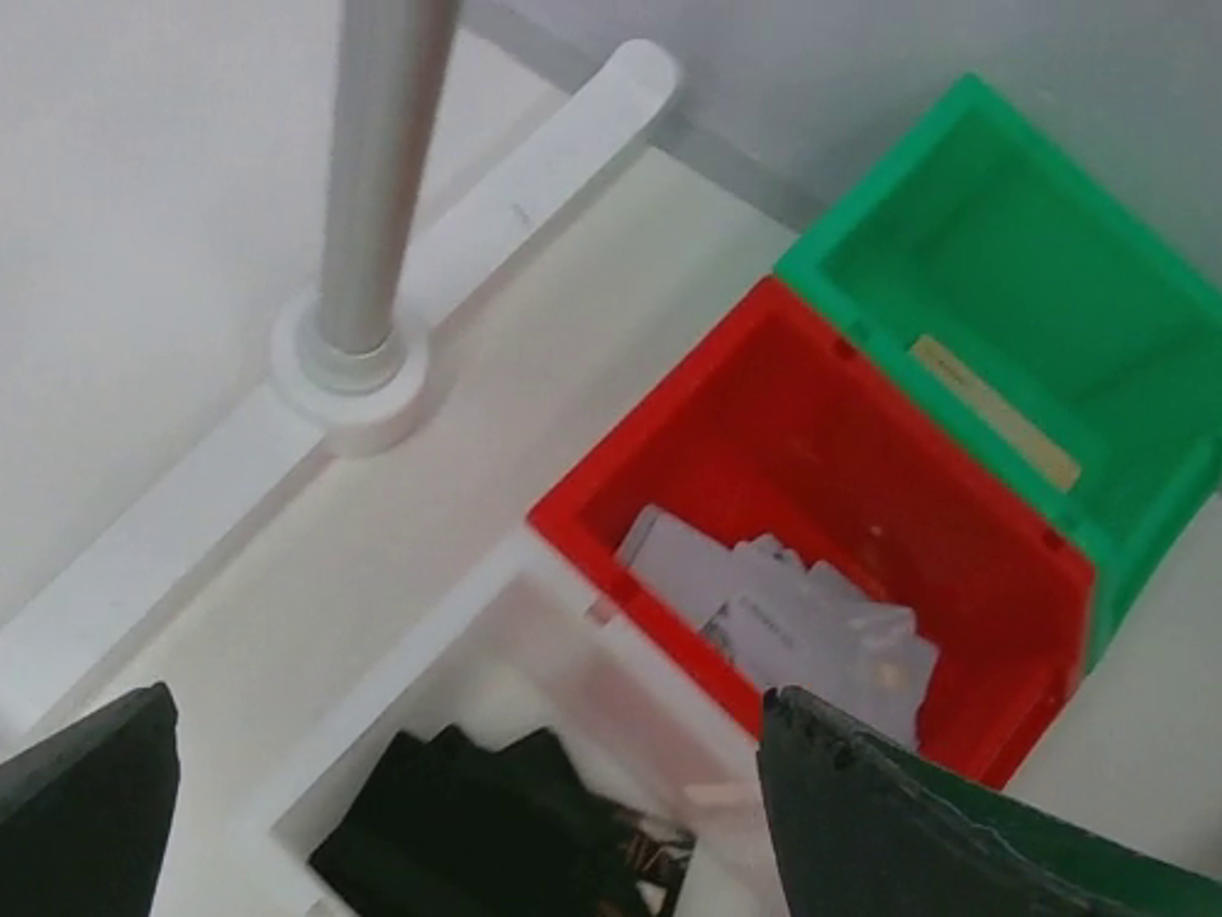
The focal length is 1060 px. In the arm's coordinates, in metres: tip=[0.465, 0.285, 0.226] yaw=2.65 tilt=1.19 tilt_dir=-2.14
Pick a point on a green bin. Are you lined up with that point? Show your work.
Green bin: pixel (1154, 303)
Going straight down, the gripper lands at: (358, 818)
Gap right in the picture ≈ 0.285 m
Gap up in the picture ≈ 0.188 m
Picture right, in the arm's axes = (cos(yaw), sin(yaw)) = (cos(2.65), sin(2.65)) = (-0.882, 0.472)
Picture up, in the arm's axes = (-sin(yaw), cos(yaw)) = (-0.472, -0.882)
Move = gap right × picture right + gap up × picture up = 0.285 × (-0.882, 0.472) + 0.188 × (-0.472, -0.882) = (-0.340, -0.031) m
Goal = tip + move = (0.465, 0.285) + (-0.340, -0.031) = (0.125, 0.254) m
Distance to move = √((-0.340)² + (-0.031)²) = 0.341 m
Lined up (within 0.02 m)? 0.341 ≥ 0.02, so no
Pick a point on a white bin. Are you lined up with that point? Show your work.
White bin: pixel (386, 718)
Going straight down, the gripper lands at: (358, 818)
Gap right in the picture ≈ 0.008 m
Gap up in the picture ≈ 0.033 m
Picture right, in the arm's axes = (cos(yaw), sin(yaw)) = (cos(2.65), sin(2.65)) = (-0.882, 0.472)
Picture up, in the arm's axes = (-sin(yaw), cos(yaw)) = (-0.472, -0.882)
Move = gap right × picture right + gap up × picture up = 0.008 × (-0.882, 0.472) + 0.033 × (-0.472, -0.882) = (-0.023, -0.025) m
Goal = tip + move = (0.465, 0.285) + (-0.023, -0.025) = (0.442, 0.260) m
Distance to move = √((-0.023)² + (-0.025)²) = 0.034 m
Lined up (within 0.02 m)? 0.034 ≥ 0.02, so no
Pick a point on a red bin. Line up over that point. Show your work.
Red bin: pixel (1008, 549)
Going straight down, the gripper lands at: (358, 818)
Gap right in the picture ≈ 0.203 m
Gap up in the picture ≈ 0.084 m
Picture right, in the arm's axes = (cos(yaw), sin(yaw)) = (cos(2.65), sin(2.65)) = (-0.882, 0.472)
Picture up, in the arm's axes = (-sin(yaw), cos(yaw)) = (-0.472, -0.882)
Move = gap right × picture right + gap up × picture up = 0.203 × (-0.882, 0.472) + 0.084 × (-0.472, -0.882) = (-0.219, 0.022) m
Goal = tip + move = (0.465, 0.285) + (-0.219, 0.022) = (0.246, 0.307) m
Distance to move = √((-0.219)² + 0.022²) = 0.220 m
Lined up to begin with (within 0.02 m)? 0.220 ≥ 0.02, so no
